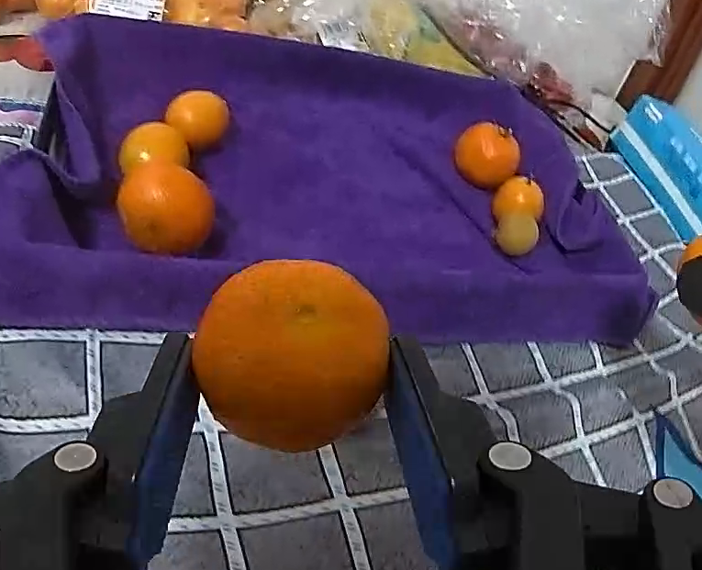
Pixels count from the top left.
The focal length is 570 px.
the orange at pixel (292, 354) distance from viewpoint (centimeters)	10.3
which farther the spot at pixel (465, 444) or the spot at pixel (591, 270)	spot at pixel (591, 270)
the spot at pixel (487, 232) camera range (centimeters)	32.9
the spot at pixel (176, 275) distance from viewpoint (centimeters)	19.9
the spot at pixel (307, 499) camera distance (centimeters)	19.4
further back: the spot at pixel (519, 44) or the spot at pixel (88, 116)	spot at pixel (519, 44)
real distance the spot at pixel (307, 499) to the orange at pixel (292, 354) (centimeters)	11.1
